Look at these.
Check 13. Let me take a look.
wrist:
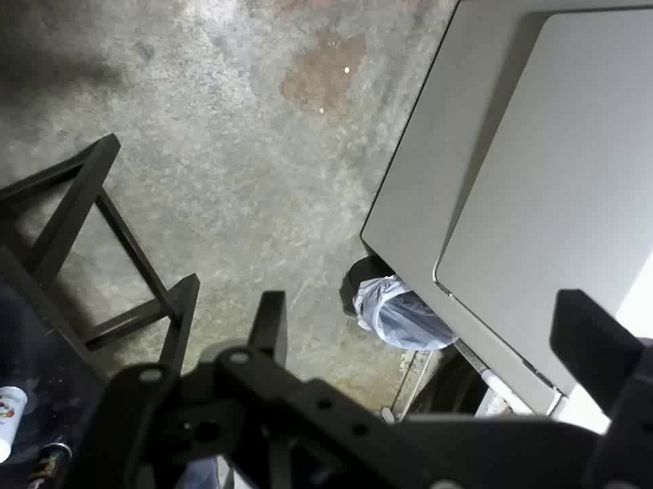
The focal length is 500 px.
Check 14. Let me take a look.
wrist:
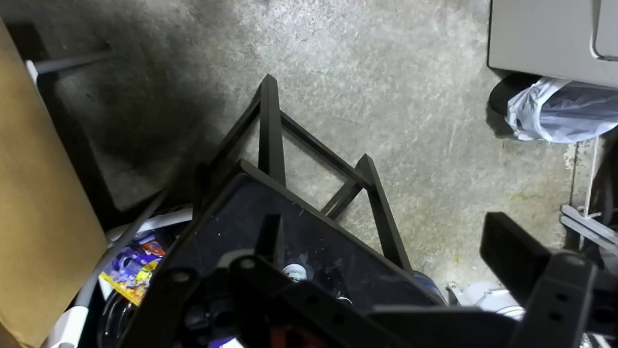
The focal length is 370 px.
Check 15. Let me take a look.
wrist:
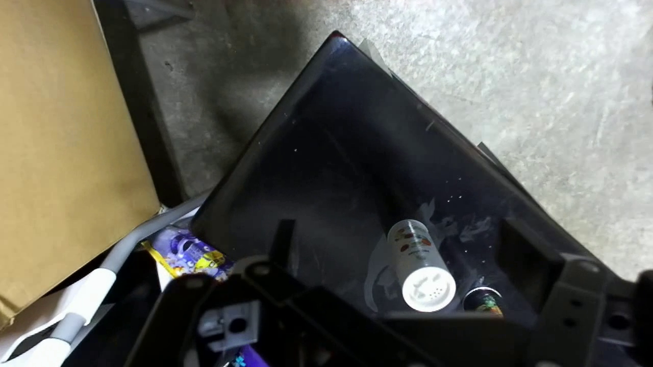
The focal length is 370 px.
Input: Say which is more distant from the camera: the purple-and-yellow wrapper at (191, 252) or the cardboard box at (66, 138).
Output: the purple-and-yellow wrapper
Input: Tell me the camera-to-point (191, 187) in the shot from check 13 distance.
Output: 1.28 metres
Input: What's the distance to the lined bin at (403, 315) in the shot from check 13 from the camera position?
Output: 1.45 metres
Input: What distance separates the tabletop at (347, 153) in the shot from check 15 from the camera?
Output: 0.34 metres
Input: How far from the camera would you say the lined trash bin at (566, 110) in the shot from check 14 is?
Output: 1.17 metres
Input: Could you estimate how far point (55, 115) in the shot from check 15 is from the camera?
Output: 0.42 metres
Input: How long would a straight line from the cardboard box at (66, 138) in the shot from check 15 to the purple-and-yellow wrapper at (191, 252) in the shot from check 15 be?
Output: 0.42 metres
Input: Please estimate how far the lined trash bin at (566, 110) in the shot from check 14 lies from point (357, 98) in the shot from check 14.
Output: 0.66 metres
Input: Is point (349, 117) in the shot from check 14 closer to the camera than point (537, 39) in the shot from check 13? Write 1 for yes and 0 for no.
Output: 0
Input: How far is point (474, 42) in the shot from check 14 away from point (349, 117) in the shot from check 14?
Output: 0.46 metres
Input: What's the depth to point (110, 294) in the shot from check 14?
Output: 1.02 metres
